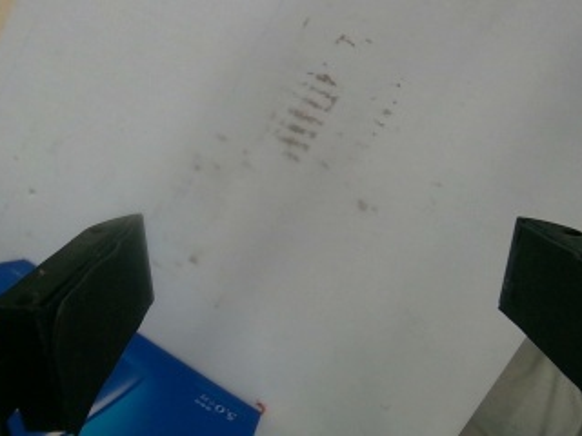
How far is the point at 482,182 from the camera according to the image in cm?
30.6

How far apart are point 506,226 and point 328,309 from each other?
0.153 m

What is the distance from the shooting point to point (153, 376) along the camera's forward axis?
0.295 meters

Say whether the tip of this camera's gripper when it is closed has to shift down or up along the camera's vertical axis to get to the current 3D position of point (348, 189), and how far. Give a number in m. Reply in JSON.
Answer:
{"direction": "up", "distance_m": 0.030}

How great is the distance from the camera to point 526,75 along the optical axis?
29.9cm

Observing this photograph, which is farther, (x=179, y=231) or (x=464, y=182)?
(x=179, y=231)

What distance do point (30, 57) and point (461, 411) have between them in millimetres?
463

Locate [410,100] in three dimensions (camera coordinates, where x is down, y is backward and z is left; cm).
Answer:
(-9.1, -30.7, -9.2)

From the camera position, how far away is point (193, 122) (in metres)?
0.322

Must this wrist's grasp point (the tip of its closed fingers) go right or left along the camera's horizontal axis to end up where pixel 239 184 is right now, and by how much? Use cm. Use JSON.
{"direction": "left", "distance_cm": 5.0}

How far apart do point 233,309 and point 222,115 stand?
0.524 feet

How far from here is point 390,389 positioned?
1.048ft

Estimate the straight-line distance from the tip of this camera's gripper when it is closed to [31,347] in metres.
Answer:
0.073

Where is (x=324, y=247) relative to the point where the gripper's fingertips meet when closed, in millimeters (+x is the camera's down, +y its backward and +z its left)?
(17, -204, -19)

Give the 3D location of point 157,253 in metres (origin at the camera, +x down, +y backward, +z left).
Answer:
(0.030, -0.330, 0.112)

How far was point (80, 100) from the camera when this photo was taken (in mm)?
329

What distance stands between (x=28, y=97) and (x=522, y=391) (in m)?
0.567

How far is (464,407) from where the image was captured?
31.6 cm

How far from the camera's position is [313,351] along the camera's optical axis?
1.059 ft

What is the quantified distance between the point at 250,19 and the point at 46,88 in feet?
0.600

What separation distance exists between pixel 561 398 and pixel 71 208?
521 millimetres

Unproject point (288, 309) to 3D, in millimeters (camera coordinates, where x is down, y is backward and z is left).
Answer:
(75, -323, 2)

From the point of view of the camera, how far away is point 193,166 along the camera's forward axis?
0.324 metres
